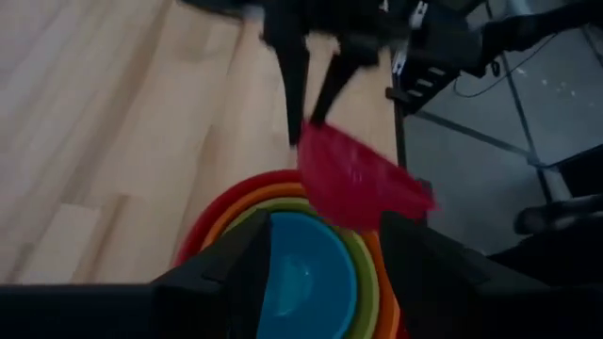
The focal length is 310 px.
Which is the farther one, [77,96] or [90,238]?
[77,96]

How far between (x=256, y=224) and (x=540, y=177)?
267.7 centimetres

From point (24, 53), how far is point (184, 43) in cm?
21.1

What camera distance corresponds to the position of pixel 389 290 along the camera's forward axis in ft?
1.114

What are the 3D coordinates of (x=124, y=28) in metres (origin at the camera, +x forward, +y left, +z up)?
(0.483, 0.286, 0.230)

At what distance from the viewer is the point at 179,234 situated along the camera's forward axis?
0.379 m

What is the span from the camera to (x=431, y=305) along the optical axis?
0.239 ft

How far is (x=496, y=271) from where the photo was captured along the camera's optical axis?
64 mm

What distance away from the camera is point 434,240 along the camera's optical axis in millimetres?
80

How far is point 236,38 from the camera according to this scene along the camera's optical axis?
559 mm

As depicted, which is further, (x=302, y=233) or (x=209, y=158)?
(x=209, y=158)

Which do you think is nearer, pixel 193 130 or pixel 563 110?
pixel 193 130

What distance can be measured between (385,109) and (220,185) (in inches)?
14.58

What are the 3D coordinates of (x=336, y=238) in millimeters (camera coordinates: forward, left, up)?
(364, -39, -79)

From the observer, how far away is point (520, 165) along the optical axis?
7.002 feet

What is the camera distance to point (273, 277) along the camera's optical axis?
36.6 cm

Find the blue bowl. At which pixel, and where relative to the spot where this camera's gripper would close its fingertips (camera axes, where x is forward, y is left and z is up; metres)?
(301, 273), offset (0.270, 0.013, -0.106)

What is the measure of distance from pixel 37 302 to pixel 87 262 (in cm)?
37.5
